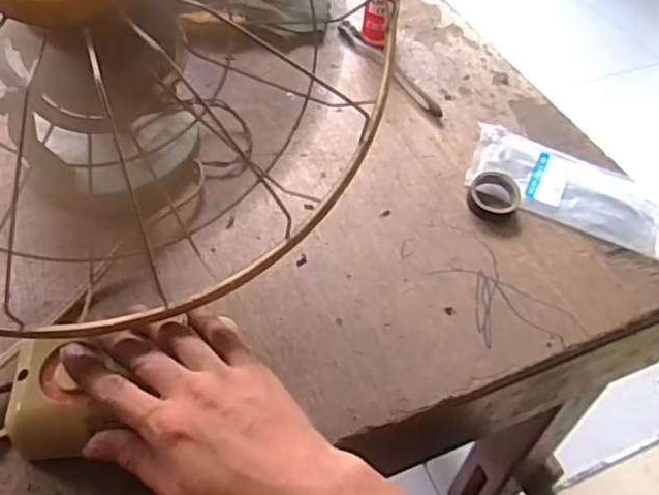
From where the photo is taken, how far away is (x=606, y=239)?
576 millimetres

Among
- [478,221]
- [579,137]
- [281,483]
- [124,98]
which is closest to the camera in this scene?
[281,483]

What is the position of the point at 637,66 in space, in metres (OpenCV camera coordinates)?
(0.917, -0.550, 1.904)

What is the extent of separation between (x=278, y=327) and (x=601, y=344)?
251mm

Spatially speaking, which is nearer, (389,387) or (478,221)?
(389,387)

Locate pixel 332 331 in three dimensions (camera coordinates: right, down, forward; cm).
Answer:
(0.0, 6.1, 50.4)

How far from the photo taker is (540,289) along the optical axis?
54.0 centimetres

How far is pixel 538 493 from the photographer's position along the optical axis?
979 millimetres

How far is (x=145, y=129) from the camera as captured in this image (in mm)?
580

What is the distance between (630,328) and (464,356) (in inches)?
5.57

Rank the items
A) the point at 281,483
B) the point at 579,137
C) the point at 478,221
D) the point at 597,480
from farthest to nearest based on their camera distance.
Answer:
the point at 597,480, the point at 579,137, the point at 478,221, the point at 281,483

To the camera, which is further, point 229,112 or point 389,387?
point 229,112

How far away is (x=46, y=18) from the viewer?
33.6 cm

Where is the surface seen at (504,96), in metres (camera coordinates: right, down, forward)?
(0.189, -0.167, 0.690)

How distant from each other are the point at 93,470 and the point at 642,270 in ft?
1.49

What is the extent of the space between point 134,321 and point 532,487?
764mm

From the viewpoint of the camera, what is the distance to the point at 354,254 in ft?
1.80

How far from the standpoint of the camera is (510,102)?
0.69 meters

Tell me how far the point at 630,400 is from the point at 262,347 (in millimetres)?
981

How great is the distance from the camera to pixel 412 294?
0.53 m

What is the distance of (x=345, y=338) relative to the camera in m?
0.50

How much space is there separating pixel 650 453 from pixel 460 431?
549 millimetres

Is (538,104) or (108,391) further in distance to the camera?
(538,104)
